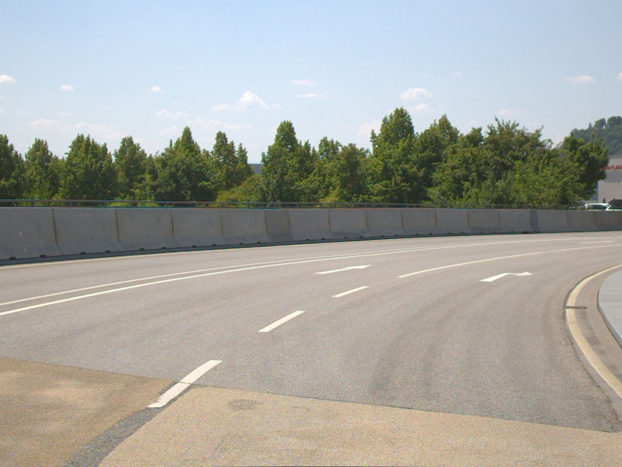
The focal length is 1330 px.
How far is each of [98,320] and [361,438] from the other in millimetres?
8518

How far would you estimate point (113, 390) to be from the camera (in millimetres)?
11067

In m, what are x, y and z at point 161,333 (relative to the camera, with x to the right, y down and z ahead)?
(-1.76, 1.17, 15.68)

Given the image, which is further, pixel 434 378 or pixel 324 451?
pixel 434 378

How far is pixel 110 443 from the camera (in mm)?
8608

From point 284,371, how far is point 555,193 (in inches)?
2691

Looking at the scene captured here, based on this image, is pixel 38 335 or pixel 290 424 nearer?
pixel 290 424

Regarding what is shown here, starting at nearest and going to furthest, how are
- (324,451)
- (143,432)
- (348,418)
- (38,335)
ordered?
(324,451) → (143,432) → (348,418) → (38,335)

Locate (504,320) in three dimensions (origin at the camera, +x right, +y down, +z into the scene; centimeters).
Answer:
(271, 120, 1863)

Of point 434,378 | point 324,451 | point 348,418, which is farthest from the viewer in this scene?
point 434,378

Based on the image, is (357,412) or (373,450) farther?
(357,412)

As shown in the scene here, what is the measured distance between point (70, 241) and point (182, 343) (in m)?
16.9

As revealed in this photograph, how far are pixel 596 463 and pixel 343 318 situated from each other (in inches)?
389

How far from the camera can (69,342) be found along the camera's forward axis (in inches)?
566

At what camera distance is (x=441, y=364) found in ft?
43.8

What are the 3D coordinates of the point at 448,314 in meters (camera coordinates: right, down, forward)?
(1.99, 1.15, 19.22)

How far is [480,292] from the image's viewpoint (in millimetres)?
24382

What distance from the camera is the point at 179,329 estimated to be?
53.2ft

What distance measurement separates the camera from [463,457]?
8394mm

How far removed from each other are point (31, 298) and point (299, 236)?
2616cm

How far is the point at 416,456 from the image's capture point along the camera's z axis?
8.53 meters

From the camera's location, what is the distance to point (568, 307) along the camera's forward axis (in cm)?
2128

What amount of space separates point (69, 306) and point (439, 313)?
527 centimetres
